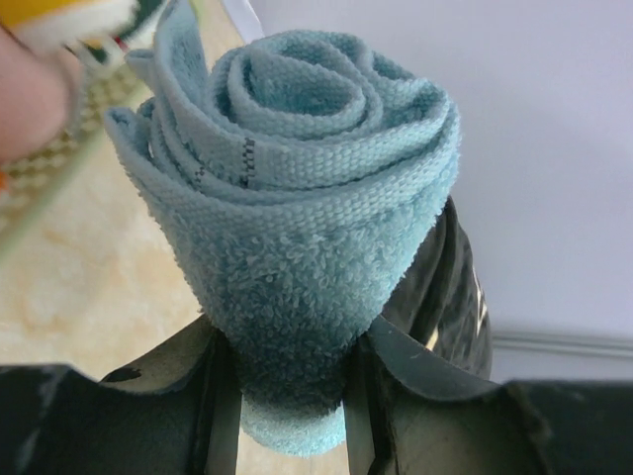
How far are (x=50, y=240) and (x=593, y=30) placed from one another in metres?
0.529

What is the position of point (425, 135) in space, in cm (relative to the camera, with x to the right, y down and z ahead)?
(1.9, -1.8, 7.7)

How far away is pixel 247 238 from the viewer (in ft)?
0.234

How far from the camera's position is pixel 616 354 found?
0.941 metres

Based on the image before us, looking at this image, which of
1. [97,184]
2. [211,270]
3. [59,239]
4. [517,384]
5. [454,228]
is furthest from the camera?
[454,228]

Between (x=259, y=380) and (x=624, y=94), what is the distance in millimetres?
561

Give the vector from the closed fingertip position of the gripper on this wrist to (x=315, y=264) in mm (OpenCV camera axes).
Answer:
(8, -14, -73)

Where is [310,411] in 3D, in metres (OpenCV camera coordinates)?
(-0.002, 0.047, 0.117)

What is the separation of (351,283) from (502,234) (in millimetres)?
733

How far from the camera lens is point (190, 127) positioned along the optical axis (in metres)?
0.072

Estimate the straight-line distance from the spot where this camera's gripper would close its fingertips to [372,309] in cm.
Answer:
5.8

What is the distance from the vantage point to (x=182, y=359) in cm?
8.0

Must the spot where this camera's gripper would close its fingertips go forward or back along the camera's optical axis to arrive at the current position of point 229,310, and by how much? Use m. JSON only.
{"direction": "back", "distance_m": 0.061}

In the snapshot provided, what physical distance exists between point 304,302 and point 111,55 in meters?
0.237

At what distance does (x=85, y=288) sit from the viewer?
0.299m

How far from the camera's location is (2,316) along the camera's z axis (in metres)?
0.249

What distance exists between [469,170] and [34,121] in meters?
0.573

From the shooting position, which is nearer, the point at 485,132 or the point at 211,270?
the point at 211,270

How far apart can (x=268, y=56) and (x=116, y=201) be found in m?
0.284

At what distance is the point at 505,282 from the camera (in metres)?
0.874

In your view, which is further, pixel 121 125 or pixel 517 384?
pixel 121 125

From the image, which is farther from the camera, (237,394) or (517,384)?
(237,394)

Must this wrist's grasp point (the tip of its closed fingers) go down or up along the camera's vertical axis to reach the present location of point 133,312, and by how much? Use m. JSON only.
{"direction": "down", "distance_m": 0.041}

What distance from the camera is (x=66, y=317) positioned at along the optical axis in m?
0.285

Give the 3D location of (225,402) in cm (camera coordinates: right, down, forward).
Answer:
(-1.9, 3.3, 8.5)

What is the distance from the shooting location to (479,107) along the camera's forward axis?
54.4cm

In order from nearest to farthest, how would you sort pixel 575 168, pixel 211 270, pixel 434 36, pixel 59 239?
pixel 211 270 < pixel 59 239 < pixel 434 36 < pixel 575 168
